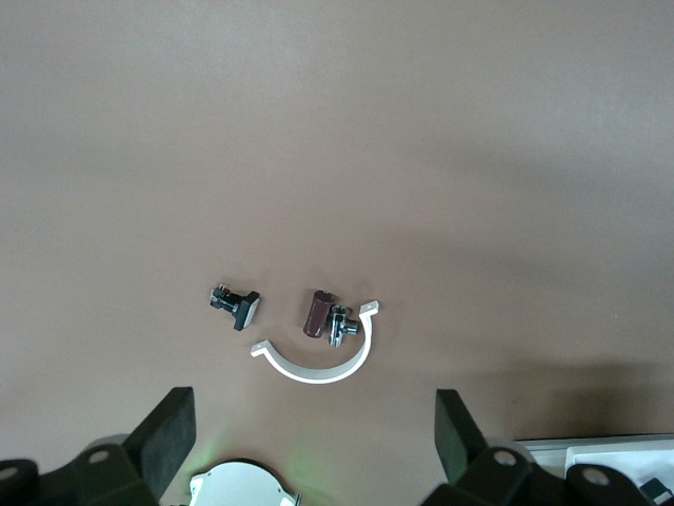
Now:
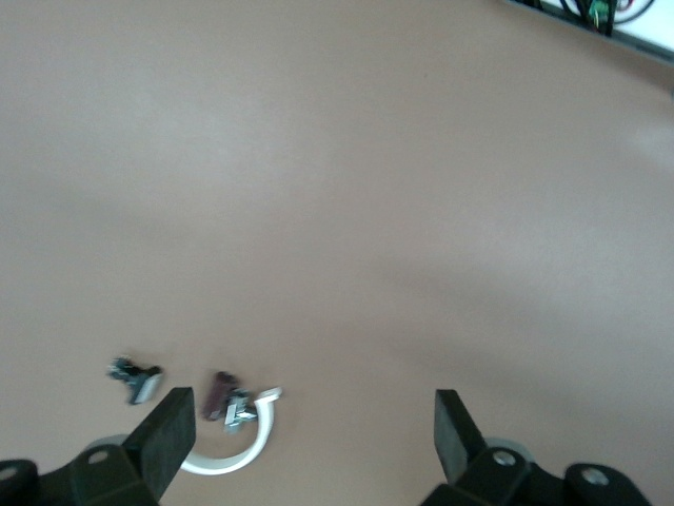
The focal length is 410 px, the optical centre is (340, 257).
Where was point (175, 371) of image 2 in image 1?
[273, 295]
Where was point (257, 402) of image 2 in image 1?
[359, 315]
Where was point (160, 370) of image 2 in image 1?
[258, 295]
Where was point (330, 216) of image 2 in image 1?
[418, 113]
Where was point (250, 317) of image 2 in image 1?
[340, 234]
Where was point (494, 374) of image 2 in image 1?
[605, 265]
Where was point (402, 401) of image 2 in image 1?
[505, 300]
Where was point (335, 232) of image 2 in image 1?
[425, 131]
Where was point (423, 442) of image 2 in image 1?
[527, 337]
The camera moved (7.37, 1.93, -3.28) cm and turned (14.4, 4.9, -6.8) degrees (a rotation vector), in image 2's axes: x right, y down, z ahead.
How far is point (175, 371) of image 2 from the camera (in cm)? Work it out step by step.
Match in image 1: (273, 295)
Lens distortion: small
Without the rotation = (273, 295) rotated by (-14.4, -4.9, 6.8) degrees = (221, 394)
Shift in x = 221 - 175 = 46 px
Pixels from centre = 221 - 340 = -119 px
Depth = (focal length * move right - pixels from centre * move ahead) / shift = (410 * 7.37 - (-119) * (-3.28)) / 46 = (3021.7 - 390.32) / 46 = 2631.38 / 46 = 57.2 cm
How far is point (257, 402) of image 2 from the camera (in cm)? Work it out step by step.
Match in image 1: (359, 315)
Lens distortion: small
Without the rotation = (359, 315) rotated by (-14.4, -4.9, 6.8) degrees = (310, 426)
Shift in x = 310 - 257 = 53 px
Pixels from centre = 310 - 340 = -30 px
Depth = (focal length * move right - pixels from centre * move ahead) / shift = (410 * 7.37 - (-30) * (-3.28)) / 53 = (3021.7 - 98.4) / 53 = 2923.3 / 53 = 55.2 cm
